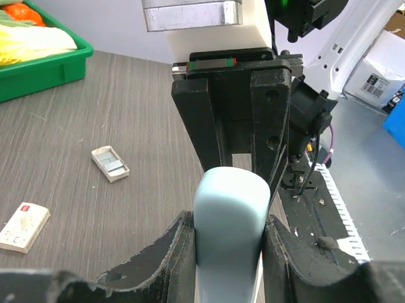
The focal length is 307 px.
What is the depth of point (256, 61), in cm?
17.4
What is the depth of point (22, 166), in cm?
41.1
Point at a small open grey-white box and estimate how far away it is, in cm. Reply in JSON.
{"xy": [109, 163], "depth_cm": 44.6}
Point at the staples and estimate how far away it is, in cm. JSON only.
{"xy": [22, 227], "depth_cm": 34.2}
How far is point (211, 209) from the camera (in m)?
0.114
